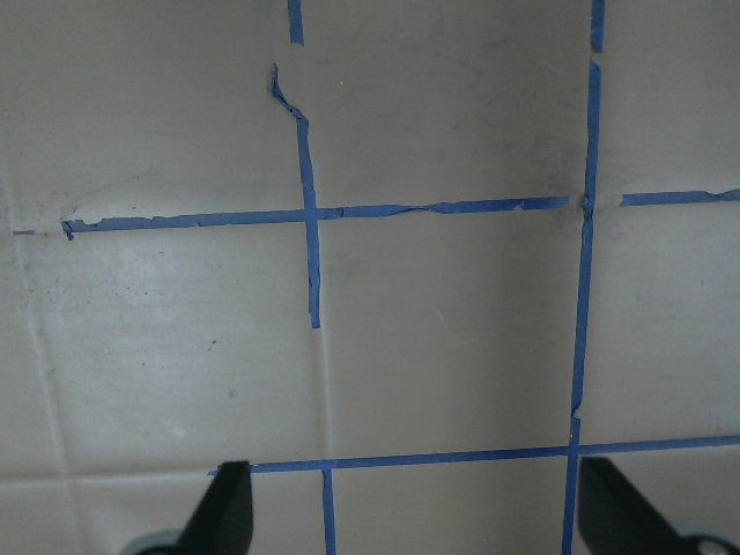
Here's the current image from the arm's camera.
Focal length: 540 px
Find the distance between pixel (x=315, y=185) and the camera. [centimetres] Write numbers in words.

forty-five centimetres

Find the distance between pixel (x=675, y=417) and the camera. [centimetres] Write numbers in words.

fifty-two centimetres

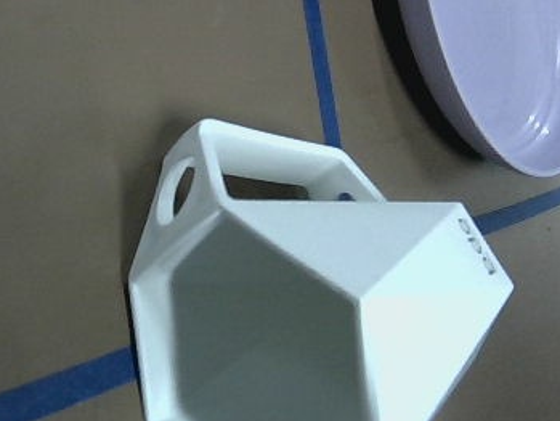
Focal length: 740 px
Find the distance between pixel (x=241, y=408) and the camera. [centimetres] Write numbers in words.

twenty centimetres

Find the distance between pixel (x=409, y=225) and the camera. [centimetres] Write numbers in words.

twenty-two centimetres

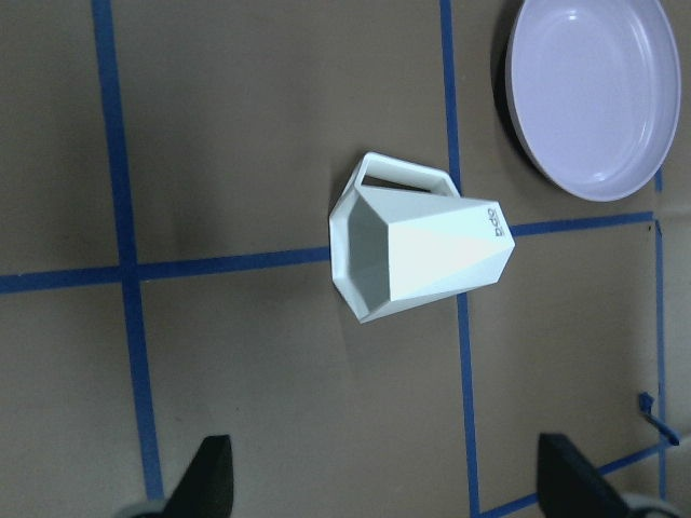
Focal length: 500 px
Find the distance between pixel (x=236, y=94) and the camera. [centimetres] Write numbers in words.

thirty-four centimetres

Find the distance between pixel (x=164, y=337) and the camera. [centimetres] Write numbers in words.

thirty-three centimetres

